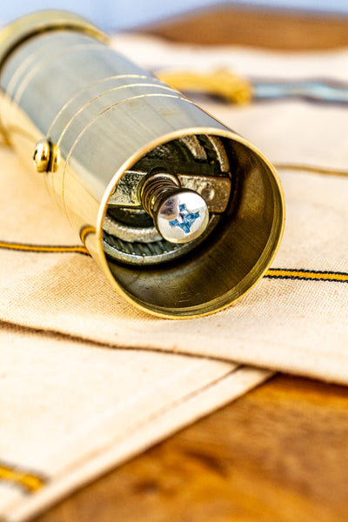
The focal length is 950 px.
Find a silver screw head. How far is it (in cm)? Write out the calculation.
Pixel: (182, 216)
Opposite edges: (163, 237), (200, 196)
Size in the image = √((200 − 163)² + (237 − 196)²) = 55 px
True size ≈ 1.3 cm
Depth = focal length × true size / size in the image = 950 × 1.3 / 55 = 22.5 cm
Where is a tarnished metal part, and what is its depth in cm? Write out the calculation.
Pixel: (187, 181)
Opposite edges: (115, 189), (230, 190)
Size in the image = √((230 − 115)² + (190 − 189)²) = 115 px
True size ≈ 3.0 cm
Depth = focal length × true size / size in the image = 950 × 3.0 / 115 = 24.8 cm
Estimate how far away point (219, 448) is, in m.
0.207
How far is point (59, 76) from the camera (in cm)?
26.6
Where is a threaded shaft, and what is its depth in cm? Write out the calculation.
Pixel: (157, 190)
Opposite edges: (143, 208), (170, 174)
Size in the image = √((170 − 143)² + (208 − 174)²) = 43 px
True size ≈ 1.1 cm
Depth = focal length × true size / size in the image = 950 × 1.1 / 43 = 24.3 cm
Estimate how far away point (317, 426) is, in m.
0.212
